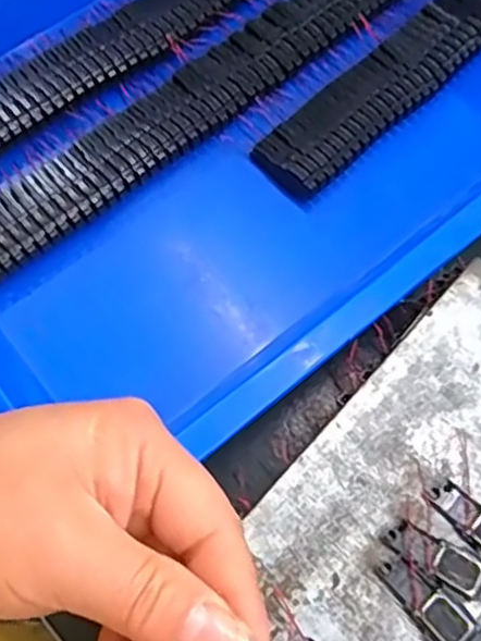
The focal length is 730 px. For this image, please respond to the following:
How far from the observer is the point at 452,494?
0.890ft

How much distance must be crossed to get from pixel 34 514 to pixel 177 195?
0.20 metres

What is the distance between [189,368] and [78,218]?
8.7 centimetres

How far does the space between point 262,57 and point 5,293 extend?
0.18m

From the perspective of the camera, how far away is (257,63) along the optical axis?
369 mm

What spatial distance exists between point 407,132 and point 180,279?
0.14 meters

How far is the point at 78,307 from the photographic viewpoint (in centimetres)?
33.8

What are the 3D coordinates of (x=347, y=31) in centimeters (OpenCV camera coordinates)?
(5.5, -15.3, 38.5)

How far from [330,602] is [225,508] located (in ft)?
0.26

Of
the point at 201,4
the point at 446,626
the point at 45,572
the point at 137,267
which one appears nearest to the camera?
the point at 45,572

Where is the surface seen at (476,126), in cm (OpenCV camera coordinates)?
(11.9, -10.0, 38.2)

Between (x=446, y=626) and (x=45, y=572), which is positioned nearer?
(x=45, y=572)

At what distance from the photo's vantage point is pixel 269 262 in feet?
1.16

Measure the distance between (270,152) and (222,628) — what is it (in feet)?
0.76

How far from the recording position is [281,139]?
357 mm

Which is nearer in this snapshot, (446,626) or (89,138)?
(446,626)

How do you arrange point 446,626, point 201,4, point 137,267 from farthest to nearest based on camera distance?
point 201,4 → point 137,267 → point 446,626

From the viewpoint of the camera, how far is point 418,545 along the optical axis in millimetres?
264

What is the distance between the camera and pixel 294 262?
0.36m

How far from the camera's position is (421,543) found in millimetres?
264

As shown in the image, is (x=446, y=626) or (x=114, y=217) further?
(x=114, y=217)

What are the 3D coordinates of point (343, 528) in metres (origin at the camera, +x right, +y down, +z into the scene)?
(0.036, 0.074, 0.267)

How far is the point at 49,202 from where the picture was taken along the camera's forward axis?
1.114ft
